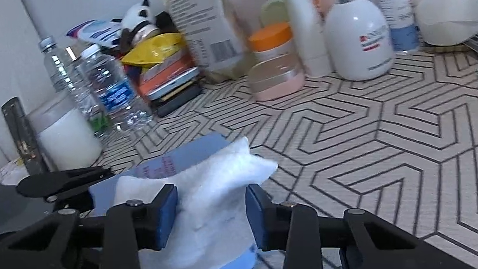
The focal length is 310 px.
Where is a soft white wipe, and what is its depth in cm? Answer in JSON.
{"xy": [211, 232], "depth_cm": 13.4}
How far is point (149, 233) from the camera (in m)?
0.094
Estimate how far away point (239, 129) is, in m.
0.351
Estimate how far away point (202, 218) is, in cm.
13.2
